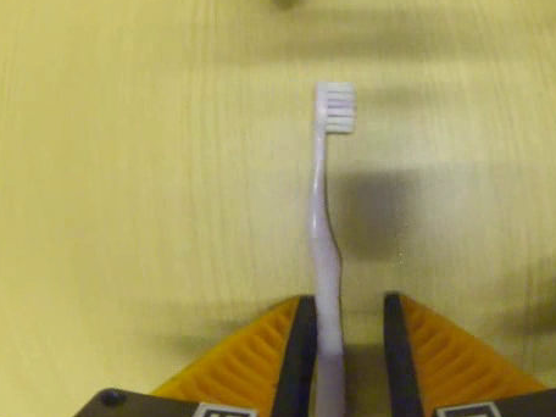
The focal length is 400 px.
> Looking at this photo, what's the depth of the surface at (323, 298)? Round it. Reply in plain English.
About 14 cm from the camera.
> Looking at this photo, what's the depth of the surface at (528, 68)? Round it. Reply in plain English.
About 12 cm from the camera.
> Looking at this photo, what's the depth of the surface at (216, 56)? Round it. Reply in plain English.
About 14 cm from the camera.
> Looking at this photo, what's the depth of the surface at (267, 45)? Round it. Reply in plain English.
About 14 cm from the camera.
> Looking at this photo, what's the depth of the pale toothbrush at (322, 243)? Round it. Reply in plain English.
About 14 cm from the camera.
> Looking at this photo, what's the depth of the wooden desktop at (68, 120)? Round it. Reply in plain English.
About 15 cm from the camera.
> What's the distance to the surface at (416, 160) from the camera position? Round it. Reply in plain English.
13 cm from the camera.
